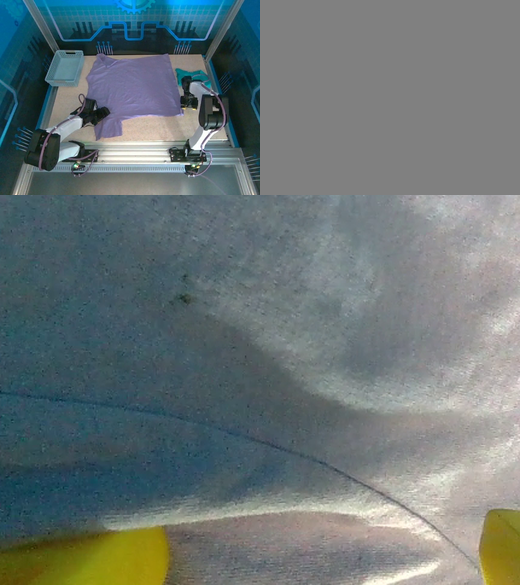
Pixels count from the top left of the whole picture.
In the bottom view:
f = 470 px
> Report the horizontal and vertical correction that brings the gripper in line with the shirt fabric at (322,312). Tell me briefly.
You'd go 0.001 meters to the right and 0.036 meters up.
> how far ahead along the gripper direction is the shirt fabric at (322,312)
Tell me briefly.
Around 0.027 meters to go.
